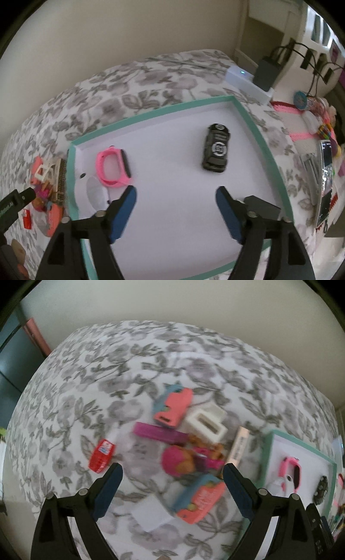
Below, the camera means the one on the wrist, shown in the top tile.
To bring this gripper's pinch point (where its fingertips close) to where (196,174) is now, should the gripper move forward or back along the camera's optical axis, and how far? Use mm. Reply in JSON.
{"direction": "forward", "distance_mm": 46}

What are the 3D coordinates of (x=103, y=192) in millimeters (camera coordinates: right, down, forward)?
(-99, 56, 160)

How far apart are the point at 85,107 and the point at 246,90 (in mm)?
367

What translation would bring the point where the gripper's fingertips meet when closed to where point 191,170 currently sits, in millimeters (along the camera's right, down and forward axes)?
(22, -12, 49)

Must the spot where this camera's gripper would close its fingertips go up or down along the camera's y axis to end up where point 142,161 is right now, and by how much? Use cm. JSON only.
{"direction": "up", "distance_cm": 2.3}

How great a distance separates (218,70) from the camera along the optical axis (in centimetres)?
27.7

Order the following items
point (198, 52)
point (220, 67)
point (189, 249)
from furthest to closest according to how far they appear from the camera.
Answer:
point (198, 52), point (220, 67), point (189, 249)

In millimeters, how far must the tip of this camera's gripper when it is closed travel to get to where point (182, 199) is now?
43

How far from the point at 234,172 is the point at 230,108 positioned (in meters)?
0.115

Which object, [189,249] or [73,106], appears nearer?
[189,249]

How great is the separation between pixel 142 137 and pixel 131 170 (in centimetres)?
5.4

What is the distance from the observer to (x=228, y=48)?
0.364m

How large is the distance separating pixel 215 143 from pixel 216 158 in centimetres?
2.0

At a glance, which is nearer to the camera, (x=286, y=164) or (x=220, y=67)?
(x=286, y=164)

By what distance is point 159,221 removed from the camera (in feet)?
0.499

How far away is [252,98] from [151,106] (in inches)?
8.56

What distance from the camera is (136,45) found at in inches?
12.15

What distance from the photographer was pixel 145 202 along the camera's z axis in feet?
0.534

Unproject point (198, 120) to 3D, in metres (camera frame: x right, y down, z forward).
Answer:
(0.039, -0.053, 0.211)

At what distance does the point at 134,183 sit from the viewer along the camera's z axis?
0.569 feet

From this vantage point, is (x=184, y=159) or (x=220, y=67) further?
(x=220, y=67)

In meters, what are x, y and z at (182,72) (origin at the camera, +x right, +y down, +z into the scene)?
(0.018, -0.187, 0.274)

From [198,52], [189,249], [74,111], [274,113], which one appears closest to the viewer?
[189,249]

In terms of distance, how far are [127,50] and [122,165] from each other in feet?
1.267

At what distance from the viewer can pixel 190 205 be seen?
159mm

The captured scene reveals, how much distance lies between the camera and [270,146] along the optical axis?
0.190 m

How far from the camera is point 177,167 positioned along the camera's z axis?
0.180m
